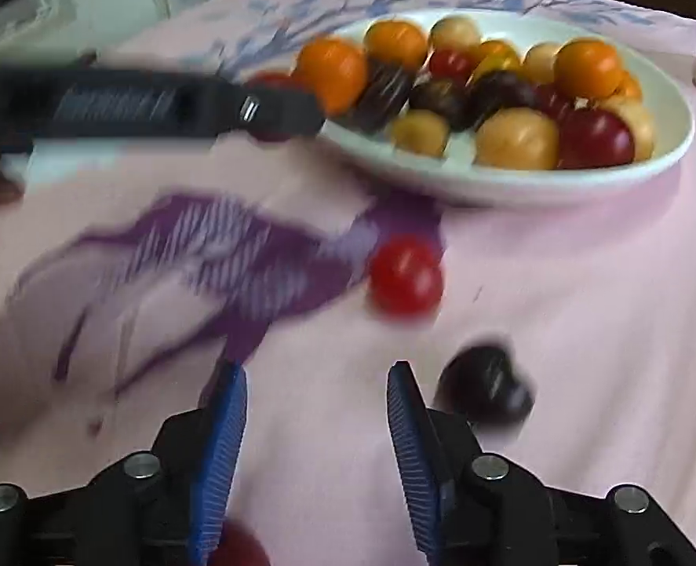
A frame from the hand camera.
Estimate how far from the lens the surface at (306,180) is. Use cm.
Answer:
About 25.7 centimetres.
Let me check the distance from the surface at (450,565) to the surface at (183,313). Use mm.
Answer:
About 167 millimetres.
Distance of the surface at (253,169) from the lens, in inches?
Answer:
About 10.7 inches.
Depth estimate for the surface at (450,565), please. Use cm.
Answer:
About 6.5 centimetres.
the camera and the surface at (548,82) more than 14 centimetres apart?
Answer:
Yep.
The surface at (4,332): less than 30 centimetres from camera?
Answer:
Yep.
